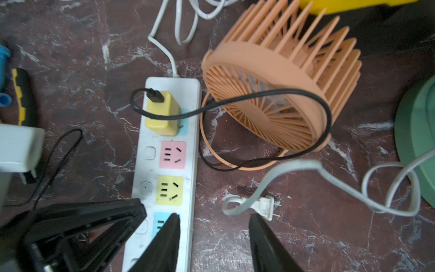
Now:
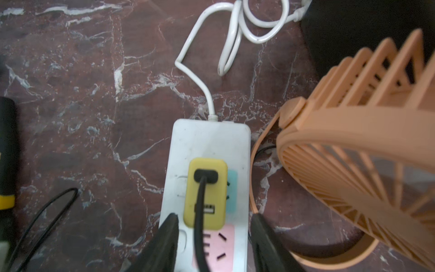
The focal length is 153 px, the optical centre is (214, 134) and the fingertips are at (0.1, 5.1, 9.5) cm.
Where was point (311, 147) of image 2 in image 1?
[216, 70]
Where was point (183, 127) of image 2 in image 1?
[152, 81]
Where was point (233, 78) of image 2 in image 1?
[193, 48]
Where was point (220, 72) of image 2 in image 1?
[178, 42]
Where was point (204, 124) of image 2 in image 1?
[167, 79]
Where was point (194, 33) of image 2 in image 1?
[162, 13]
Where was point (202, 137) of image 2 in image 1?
[166, 88]
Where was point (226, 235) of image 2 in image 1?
[181, 148]
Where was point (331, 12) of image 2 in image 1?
out of view
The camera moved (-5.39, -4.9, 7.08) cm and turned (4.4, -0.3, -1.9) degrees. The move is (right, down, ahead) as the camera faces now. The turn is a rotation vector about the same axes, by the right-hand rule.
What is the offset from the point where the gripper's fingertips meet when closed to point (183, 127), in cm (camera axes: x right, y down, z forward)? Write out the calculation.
Same point in image 1: (152, 81)
Lens distortion: small, but non-square pixels can throw off triangulation
Estimated depth ≈ 15.3 cm
Right of the camera = (x - centre x) · depth / focal length = (183 - 214) · 15.3 / 153 = -3.1 cm
Down from the camera = (y - centre y) · depth / focal length = (127 - 134) · 15.3 / 153 = -0.7 cm
Offset = (right, down, depth) - fingertips = (-3.1, -0.7, 15.3) - (0.1, 5.1, 9.5) = (-3.2, -5.8, 5.8) cm
Between the fingers? no
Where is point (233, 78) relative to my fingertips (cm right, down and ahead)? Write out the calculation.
Same point in image 1: (193, 48)
Lens distortion: small
Corrected for the turn = (193, 48) rotated by (-4.4, 0.3, 1.9) degrees = (197, 62)
Parallax in x = 197 - 233 = -36 px
Pixels from centre = 197 - 214 = -17 px
Depth = (focal length · move right - pixels from centre · move ahead) / parallax = (153 · (-5.39) - (-17) · 7.08) / (-36) = (-824.67 - (-120.36)) / (-36) = -704.31 / (-36) = 19.6 cm
Right of the camera ≈ 2.4 cm
Down from the camera ≈ -6.7 cm
Offset = (right, down, depth) - fingertips = (2.4, -6.7, 19.6) - (0.1, 5.1, 9.5) = (2.3, -11.8, 10.1) cm
Between the fingers? no
